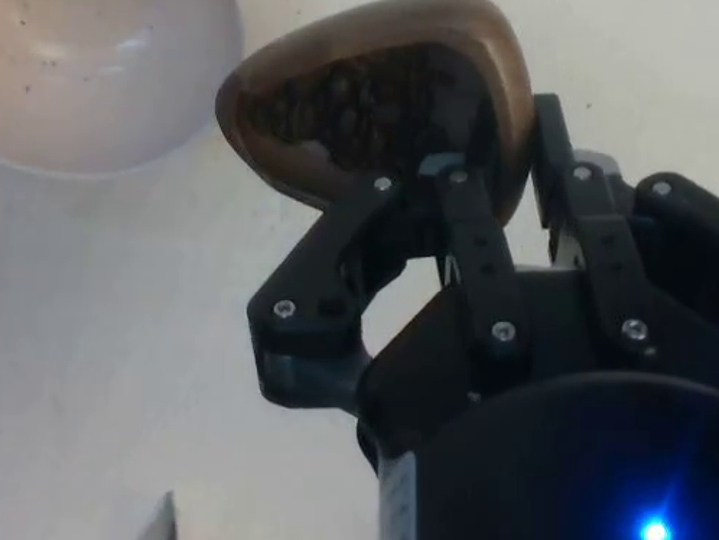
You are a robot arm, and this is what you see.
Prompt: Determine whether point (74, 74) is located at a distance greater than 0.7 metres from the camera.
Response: No.

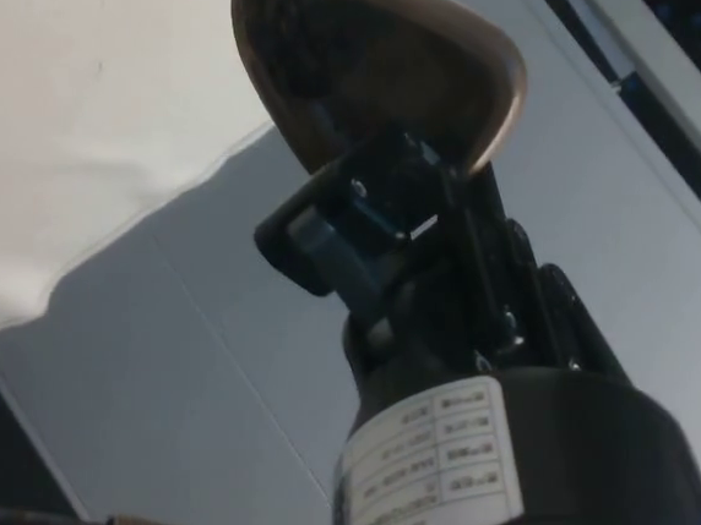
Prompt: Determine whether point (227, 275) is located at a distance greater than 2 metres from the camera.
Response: No.

